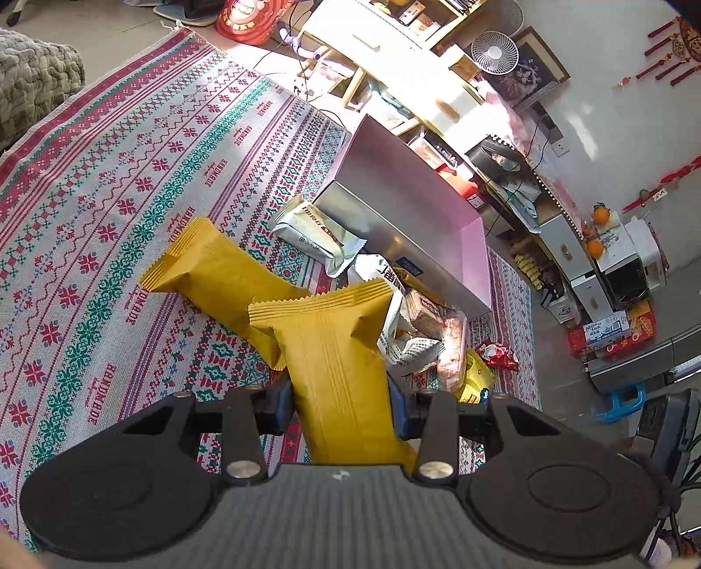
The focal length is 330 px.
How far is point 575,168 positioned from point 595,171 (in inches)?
4.99

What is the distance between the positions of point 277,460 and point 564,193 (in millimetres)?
1521

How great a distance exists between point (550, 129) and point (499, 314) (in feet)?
3.950

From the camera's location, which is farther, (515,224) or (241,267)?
(515,224)

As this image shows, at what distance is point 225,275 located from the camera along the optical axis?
191 mm

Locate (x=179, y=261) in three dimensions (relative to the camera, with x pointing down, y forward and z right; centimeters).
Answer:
(-2.5, 19.0, -10.2)

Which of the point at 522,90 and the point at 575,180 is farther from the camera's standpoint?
the point at 575,180

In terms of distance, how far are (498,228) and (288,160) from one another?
1348 millimetres

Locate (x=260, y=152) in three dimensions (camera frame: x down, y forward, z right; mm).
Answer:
(-152, 306, -83)

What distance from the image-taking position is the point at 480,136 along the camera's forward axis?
40.85 inches

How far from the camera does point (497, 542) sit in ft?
0.122

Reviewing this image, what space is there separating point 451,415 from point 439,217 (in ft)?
1.433

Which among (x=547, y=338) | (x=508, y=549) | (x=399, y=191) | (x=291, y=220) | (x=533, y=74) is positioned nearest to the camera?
(x=508, y=549)

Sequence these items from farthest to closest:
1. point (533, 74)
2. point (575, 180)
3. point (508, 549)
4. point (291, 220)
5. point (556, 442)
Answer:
point (575, 180) > point (533, 74) > point (291, 220) > point (556, 442) > point (508, 549)

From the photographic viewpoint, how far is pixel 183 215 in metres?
0.229

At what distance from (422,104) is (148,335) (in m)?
1.164

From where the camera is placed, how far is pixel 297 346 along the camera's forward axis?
130mm

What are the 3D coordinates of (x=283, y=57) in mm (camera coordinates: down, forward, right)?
(-937, 992, -221)

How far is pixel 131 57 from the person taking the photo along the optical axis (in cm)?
23.8

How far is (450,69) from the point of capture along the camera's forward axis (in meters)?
0.857

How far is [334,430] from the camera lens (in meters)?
0.114

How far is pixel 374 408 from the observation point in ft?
0.387

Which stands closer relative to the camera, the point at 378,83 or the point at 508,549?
the point at 508,549
